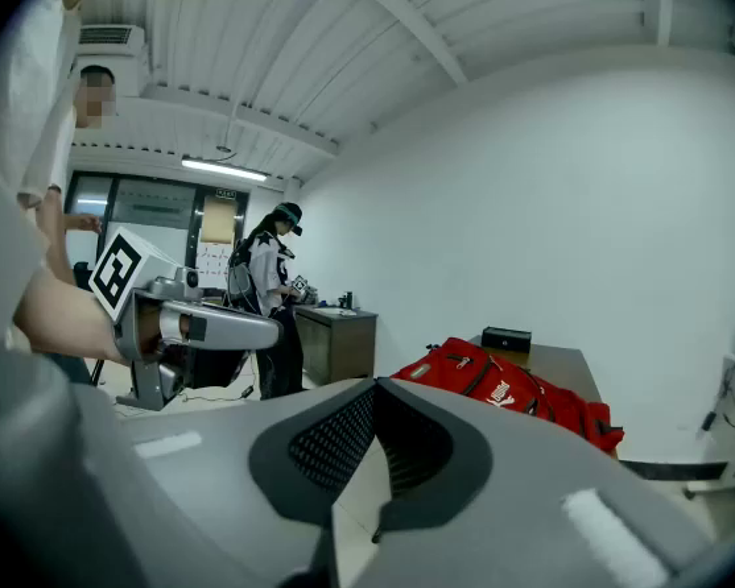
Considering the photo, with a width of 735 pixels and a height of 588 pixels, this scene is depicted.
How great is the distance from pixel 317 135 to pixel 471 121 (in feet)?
6.389

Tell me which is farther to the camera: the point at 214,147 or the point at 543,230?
the point at 214,147

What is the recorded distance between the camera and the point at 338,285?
7.495ft

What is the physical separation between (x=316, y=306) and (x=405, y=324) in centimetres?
107.2

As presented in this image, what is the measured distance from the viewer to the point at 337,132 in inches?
82.06

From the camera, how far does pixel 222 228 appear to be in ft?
10.692

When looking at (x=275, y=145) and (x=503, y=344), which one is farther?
(x=275, y=145)

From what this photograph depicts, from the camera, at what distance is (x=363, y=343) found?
170.8cm

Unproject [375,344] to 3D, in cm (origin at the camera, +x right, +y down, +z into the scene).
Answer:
(7.0, 46.7, 180.1)

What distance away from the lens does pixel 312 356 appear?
180.0 cm

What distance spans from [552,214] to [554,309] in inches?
20.11

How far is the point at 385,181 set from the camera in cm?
171.5

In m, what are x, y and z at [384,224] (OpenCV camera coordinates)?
(0.152, -0.626, 1.732)

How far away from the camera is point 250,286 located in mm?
1140

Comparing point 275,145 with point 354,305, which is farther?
point 275,145

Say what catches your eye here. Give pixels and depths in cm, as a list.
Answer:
- backpack (511, 380): 36.5 cm

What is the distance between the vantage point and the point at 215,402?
1360mm

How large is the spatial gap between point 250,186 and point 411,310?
3972mm
